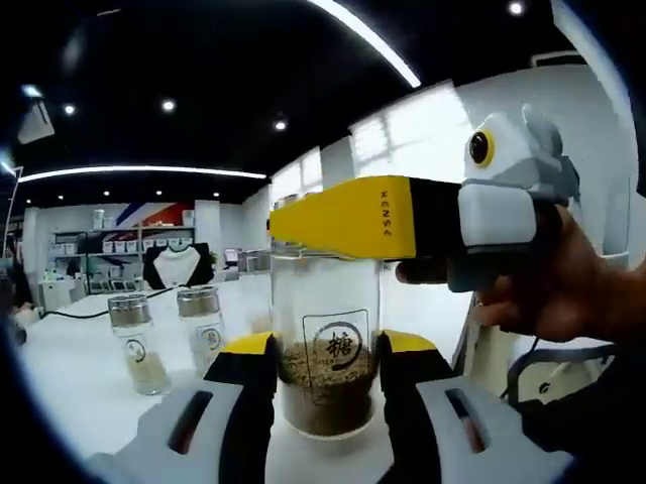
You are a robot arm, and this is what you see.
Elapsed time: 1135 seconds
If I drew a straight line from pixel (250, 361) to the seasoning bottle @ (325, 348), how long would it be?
33 mm.

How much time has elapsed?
The elapsed time is 1135 seconds.

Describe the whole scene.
A gripper with yellow-tipped fingers is at a clear jar of dark grains on a white table, with two smaller metal-lidded jars to the left. A hand on the right holds a yellow, black and white device over the jar. Behind them is a bright room with a black ceiling, strip lights, shelves and windows.

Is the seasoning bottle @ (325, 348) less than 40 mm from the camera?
No.

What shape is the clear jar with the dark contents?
It is a cylinder.

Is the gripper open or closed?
Open, around the jar

